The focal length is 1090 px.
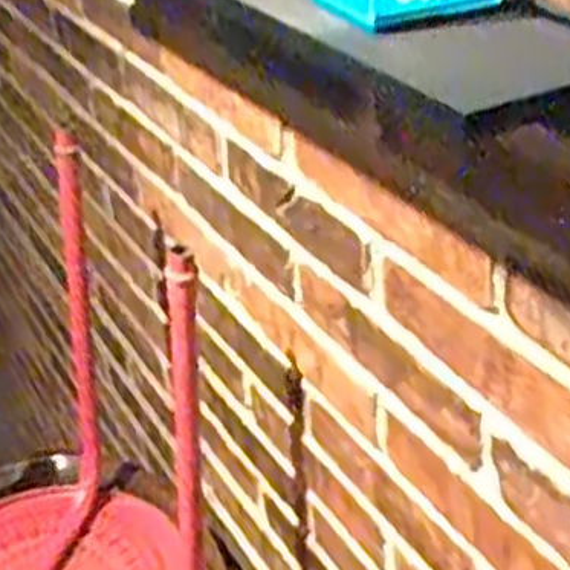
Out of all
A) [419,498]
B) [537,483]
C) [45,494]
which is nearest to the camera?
[537,483]

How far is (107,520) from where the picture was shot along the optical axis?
111.3 centimetres

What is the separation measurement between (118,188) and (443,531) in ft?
1.744

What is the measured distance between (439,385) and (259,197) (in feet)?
0.891

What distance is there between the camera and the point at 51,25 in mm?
1278

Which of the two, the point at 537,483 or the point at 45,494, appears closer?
the point at 537,483

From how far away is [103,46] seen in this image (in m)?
1.196

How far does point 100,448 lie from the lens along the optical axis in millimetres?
1213

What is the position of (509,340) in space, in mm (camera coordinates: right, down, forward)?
(124, 30, 603)

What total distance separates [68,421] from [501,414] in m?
0.677

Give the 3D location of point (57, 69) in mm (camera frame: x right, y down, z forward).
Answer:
(-295, -279, 1408)

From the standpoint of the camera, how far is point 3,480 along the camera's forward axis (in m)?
1.226

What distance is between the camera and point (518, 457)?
24.56 inches

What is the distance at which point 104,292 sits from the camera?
52.67 inches

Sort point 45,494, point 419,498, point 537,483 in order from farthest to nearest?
1. point 45,494
2. point 419,498
3. point 537,483

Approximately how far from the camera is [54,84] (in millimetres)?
1438

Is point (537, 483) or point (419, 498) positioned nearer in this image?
point (537, 483)

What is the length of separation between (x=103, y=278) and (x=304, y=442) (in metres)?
0.465

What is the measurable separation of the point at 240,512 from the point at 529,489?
55.2 cm

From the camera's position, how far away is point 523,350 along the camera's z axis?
59.7cm

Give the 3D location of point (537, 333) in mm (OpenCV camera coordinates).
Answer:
(134, 26, 582)

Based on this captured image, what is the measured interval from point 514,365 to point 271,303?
1.118 feet
